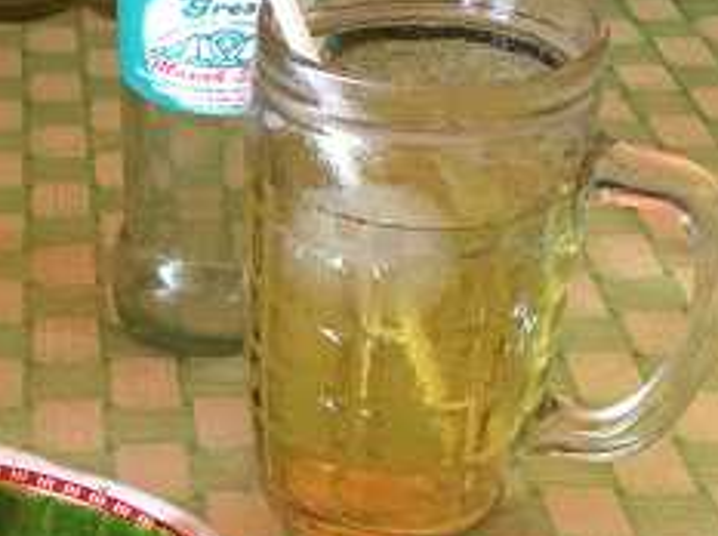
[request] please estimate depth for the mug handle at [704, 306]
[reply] Around 24.5 in.
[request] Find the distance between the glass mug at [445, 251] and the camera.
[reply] I'd estimate 24.3 in.
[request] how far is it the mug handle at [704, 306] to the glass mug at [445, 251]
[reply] Around 2.4 in, point to point.
